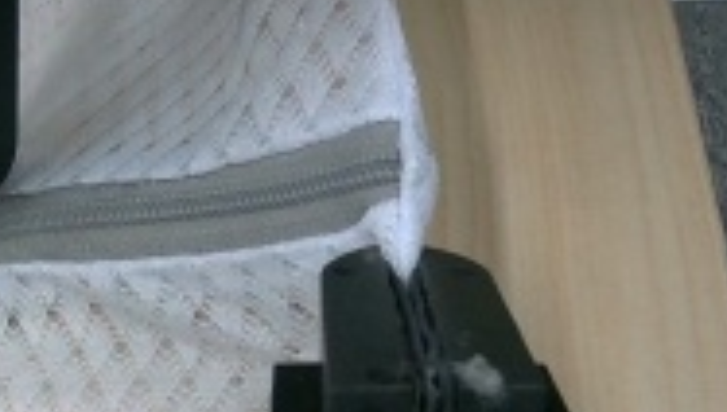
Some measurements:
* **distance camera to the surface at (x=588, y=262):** 13.8 centimetres
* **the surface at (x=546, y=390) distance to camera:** 7.6 centimetres
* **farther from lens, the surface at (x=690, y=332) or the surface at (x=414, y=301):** The surface at (x=690, y=332)
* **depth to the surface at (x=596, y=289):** 13.5 centimetres
